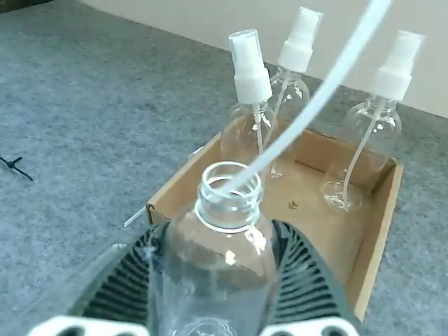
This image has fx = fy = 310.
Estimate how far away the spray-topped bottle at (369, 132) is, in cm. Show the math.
Real span ≈ 14.9 cm
Opposite edges: (340, 207), (408, 32)
Apparent span = √((408 − 340)² + (207 − 32)²) = 188 px
Depth = focal length × real span ÷ apparent span = 310 × 14.9 ÷ 188 = 24.6 cm
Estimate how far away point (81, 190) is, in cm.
28.2
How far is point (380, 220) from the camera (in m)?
0.232
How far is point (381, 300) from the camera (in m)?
0.225
